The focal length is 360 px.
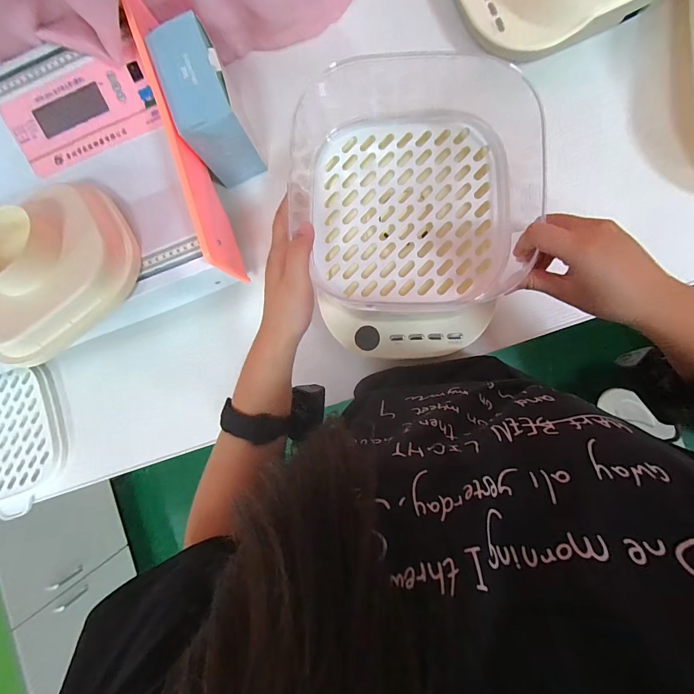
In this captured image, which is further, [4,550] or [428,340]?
[4,550]

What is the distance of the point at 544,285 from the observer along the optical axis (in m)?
0.319

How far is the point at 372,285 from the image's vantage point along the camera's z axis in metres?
0.419

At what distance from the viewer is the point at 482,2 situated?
474 millimetres

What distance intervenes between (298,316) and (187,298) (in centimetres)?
26.8

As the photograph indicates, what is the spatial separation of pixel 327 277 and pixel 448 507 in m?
0.303

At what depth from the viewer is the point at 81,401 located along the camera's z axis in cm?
62.6

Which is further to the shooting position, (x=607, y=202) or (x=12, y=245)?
(x=607, y=202)

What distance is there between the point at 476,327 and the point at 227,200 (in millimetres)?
425

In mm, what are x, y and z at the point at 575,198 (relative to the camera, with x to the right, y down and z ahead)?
(368, -239, 561)

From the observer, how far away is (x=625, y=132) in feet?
1.630

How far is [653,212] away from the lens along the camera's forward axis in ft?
1.665

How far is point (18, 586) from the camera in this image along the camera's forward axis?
3.661 ft

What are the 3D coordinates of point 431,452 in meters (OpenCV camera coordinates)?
(0.055, 0.068, 0.230)

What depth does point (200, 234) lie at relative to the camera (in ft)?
1.360

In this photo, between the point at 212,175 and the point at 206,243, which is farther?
the point at 212,175

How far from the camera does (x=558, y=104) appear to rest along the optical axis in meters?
0.538

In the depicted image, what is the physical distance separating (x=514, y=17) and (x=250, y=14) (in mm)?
359

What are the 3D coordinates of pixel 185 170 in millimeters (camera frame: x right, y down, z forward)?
(-189, -208, 423)

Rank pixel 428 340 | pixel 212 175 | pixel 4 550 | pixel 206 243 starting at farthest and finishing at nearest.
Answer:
pixel 4 550 > pixel 212 175 > pixel 428 340 > pixel 206 243

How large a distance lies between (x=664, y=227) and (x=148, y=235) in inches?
28.77

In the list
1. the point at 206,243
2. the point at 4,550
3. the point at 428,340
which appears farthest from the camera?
the point at 4,550

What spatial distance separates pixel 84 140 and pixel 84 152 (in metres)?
0.016
